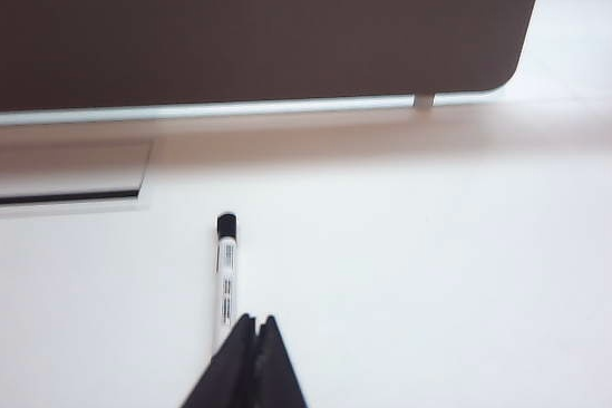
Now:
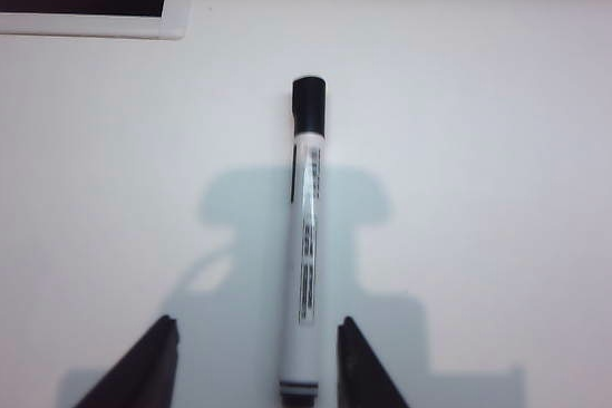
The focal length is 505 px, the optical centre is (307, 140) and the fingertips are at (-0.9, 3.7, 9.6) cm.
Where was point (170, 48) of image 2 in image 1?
[142, 212]
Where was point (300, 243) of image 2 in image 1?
[222, 289]
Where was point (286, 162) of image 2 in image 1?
[212, 256]
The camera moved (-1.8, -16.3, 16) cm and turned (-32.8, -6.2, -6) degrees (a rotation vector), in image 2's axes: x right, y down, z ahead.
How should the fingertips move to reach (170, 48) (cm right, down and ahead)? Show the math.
Same point in image 1: (142, 212)
Lens distortion: small
With the camera's turn undone = (142, 212) rotated by (32.8, 6.2, 6) degrees = (198, -106)
Shift in y = -106 - 48 = -154 px
Pixels from centre = -106 - 140 = -246 px
Depth = (focal length * move down - pixels from centre * move ahead) / shift = (505 * (-16.3) - (-246) * 16) / (-154) = (-8231.5 - (-3936)) / (-154) = -4295.5 / (-154) = 27.9 cm
Right of the camera = (x - centre x) * depth / focal length = (170 - 307) * 27.9 / 505 = -7.6 cm
Down from the camera = (y - centre y) * depth / focal length = (48 - 140) * 27.9 / 505 = -5.1 cm
Offset = (right, down, depth) - fingertips = (-7.6, -5.1, 27.9) - (-0.9, 3.7, 9.6) = (-6.7, -8.8, 18.3) cm
Between the fingers? no
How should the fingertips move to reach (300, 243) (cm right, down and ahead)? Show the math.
Same point in image 1: (222, 289)
Lens distortion: small
With the camera's turn undone = (222, 289) rotated by (32.8, 6.2, 6) degrees = (279, -15)
Shift in y = -15 - 243 = -258 px
Pixels from centre = -15 - 140 = -155 px
Depth = (focal length * move down - pixels from centre * move ahead) / shift = (505 * (-16.3) - (-155) * 16) / (-258) = (-8231.5 - (-2480)) / (-258) = -5751.5 / (-258) = 22.3 cm
Right of the camera = (x - centre x) * depth / focal length = (300 - 307) * 22.3 / 505 = -0.3 cm
Down from the camera = (y - centre y) * depth / focal length = (243 - 140) * 22.3 / 505 = 4.5 cm
Offset = (right, down, depth) - fingertips = (-0.3, 4.5, 22.3) - (-0.9, 3.7, 9.6) = (0.6, 0.8, 12.7) cm
Between the fingers? no
